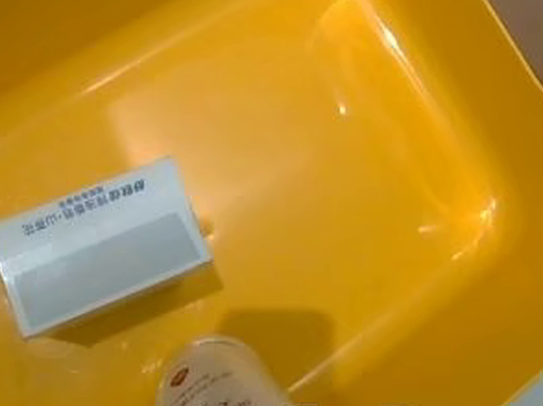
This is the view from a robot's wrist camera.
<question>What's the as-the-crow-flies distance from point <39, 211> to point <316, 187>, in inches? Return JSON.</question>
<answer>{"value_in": 6.1}</answer>
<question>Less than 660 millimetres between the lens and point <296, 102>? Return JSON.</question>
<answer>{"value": true}</answer>
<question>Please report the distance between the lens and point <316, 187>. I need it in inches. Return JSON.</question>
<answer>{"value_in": 13.6}</answer>
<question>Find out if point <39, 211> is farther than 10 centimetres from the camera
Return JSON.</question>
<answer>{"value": true}</answer>
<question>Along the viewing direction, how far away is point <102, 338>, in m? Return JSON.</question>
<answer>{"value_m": 0.313}</answer>
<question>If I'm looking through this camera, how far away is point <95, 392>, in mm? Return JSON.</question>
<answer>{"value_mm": 309}</answer>
